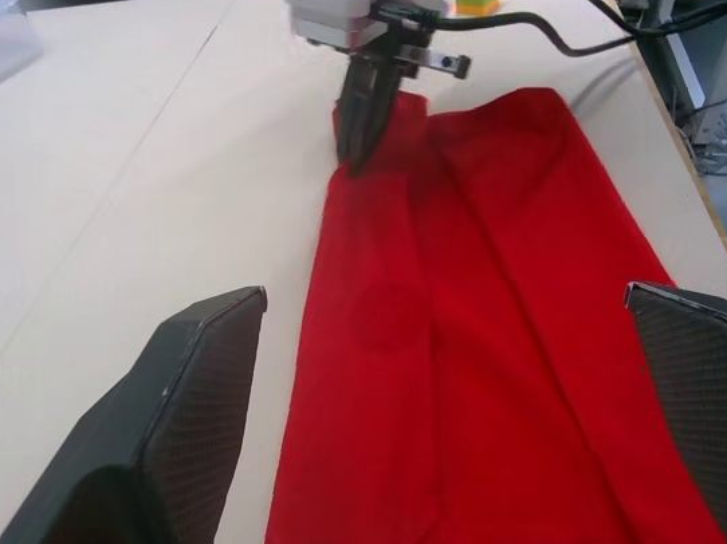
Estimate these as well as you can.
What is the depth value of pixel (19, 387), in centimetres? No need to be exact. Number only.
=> 26
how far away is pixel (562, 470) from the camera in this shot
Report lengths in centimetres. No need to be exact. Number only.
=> 19
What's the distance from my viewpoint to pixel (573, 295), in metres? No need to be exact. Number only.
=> 0.24
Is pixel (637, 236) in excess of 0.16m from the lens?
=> yes
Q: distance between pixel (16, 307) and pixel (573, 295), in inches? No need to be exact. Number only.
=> 12
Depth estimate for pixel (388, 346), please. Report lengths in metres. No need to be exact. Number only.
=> 0.23
